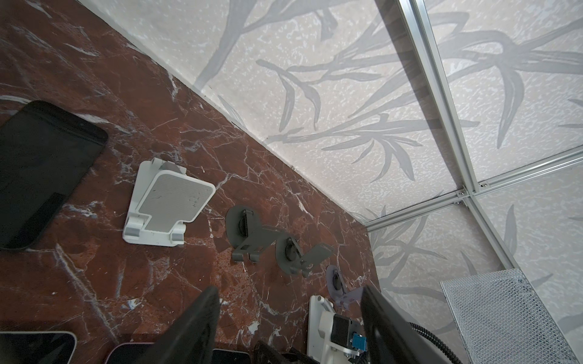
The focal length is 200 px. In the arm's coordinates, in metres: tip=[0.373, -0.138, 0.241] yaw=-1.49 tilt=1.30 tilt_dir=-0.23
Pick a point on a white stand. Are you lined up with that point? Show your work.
White stand: pixel (171, 196)
Spot straight below the gripper: (122, 338)
Offset right in the image: about -0.027 m (measured in the arm's xy plane; from this camera angle, the point appears right of the landing spot)
Offset up in the image: about 0.116 m
Image right, in the arm's axes = (cos(yaw), sin(yaw)) = (cos(-1.49), sin(-1.49)) = (0.081, -0.997)
Image up, in the arm's axes = (-sin(yaw), cos(yaw)) = (0.997, 0.081)
Move = offset right * image right + offset up * image up = -0.027 * (0.081, -0.997) + 0.116 * (0.997, 0.081) = (0.113, 0.036) m
Target = tip + move = (0.373, -0.138) + (0.113, 0.036) = (0.486, -0.102) m
Length of the move = sqrt(0.113^2 + 0.036^2) = 0.119 m
Lined up (within 0.02 m)? 0.119 >= 0.02, so no
